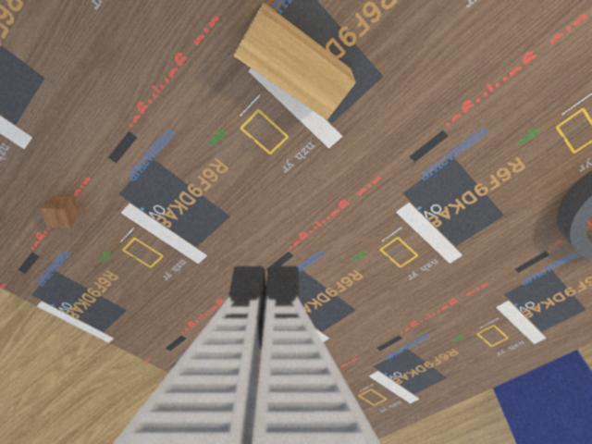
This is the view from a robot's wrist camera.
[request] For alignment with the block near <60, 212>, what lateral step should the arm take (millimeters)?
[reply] left by 206 mm
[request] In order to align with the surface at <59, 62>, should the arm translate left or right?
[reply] left
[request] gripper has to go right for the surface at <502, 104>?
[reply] yes
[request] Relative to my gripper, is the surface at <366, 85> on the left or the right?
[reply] right
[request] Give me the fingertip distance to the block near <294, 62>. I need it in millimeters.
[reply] 203 mm
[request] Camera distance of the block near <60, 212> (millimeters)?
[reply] 374 mm
